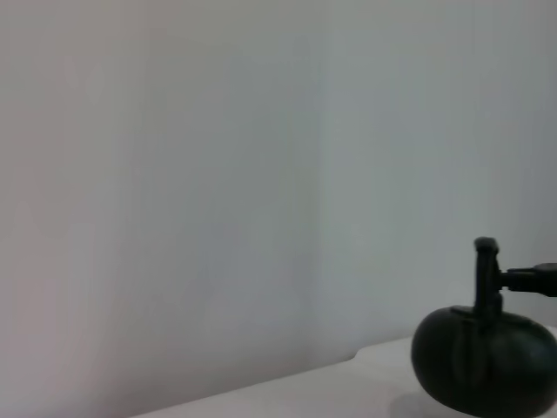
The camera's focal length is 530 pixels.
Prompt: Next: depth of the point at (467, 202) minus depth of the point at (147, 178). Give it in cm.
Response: 32.7

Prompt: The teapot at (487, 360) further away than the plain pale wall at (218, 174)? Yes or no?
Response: no

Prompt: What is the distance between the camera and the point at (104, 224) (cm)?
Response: 49.7

